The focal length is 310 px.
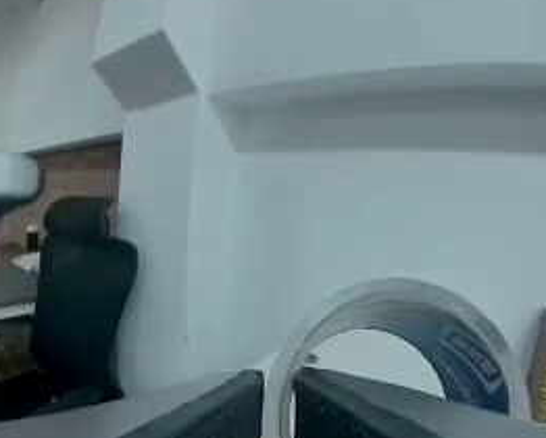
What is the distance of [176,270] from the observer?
93.3 cm

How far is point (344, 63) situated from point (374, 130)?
0.207 metres

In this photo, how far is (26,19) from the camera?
2.158 metres

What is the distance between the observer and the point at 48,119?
1.630m

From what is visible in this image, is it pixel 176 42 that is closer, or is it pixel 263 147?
pixel 176 42

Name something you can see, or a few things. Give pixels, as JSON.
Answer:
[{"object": "tape roll", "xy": [424, 320]}]

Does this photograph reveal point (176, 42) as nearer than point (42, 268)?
Yes

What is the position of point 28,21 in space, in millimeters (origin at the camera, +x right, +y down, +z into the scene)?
(-2179, -1719, 2109)

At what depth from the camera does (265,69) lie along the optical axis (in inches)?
31.37

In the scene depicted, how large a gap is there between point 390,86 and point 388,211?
323mm

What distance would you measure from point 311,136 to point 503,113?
52.1 centimetres

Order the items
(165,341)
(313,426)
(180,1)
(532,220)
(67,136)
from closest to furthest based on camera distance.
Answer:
(313,426) → (532,220) → (180,1) → (165,341) → (67,136)

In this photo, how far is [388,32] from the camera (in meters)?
0.624

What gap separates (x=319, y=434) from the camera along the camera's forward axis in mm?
86

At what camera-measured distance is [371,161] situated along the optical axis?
0.813 meters

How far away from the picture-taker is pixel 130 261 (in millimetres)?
979

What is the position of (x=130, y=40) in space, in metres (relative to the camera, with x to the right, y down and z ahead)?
(-0.434, -0.535, 0.832)

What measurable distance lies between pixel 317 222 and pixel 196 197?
363mm
